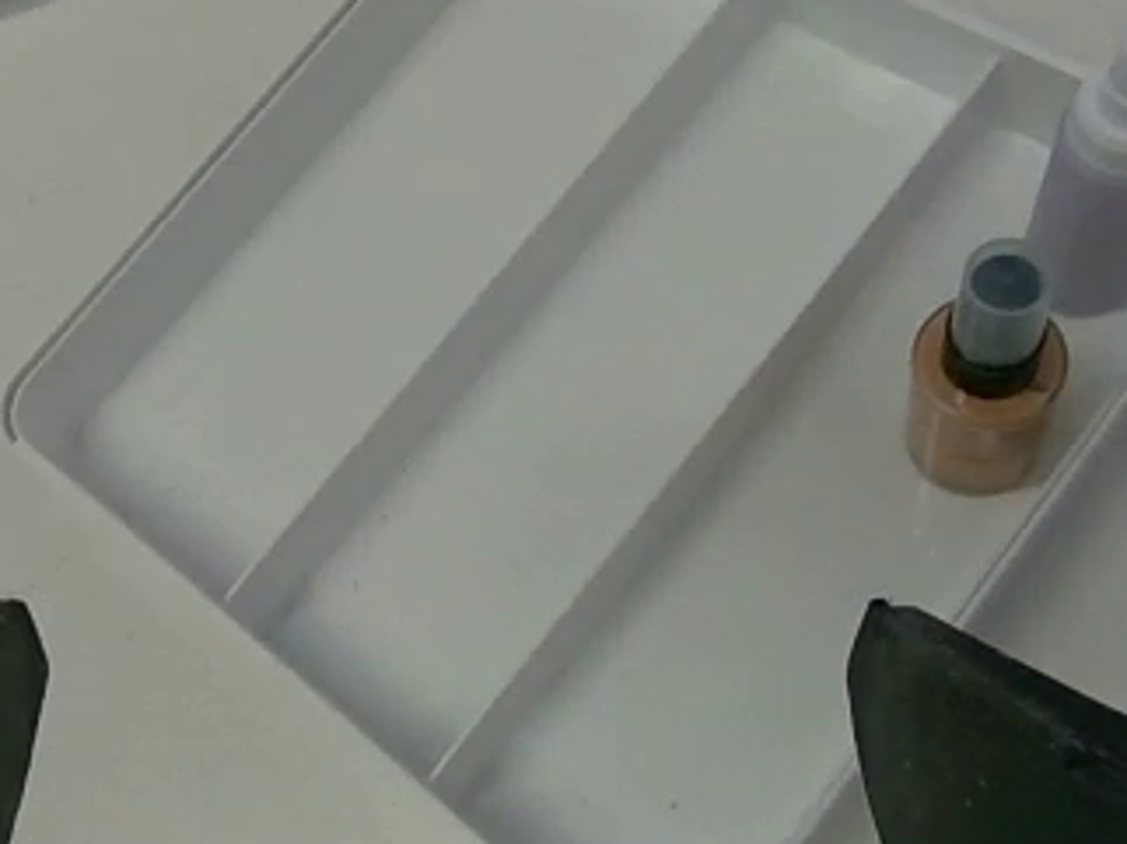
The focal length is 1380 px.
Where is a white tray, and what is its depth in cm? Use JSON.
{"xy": [498, 372], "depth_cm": 42.7}
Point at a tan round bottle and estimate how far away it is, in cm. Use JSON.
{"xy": [988, 365], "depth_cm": 32.1}
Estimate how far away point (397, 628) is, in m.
0.41
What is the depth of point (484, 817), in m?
0.38
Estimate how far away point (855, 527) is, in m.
0.38
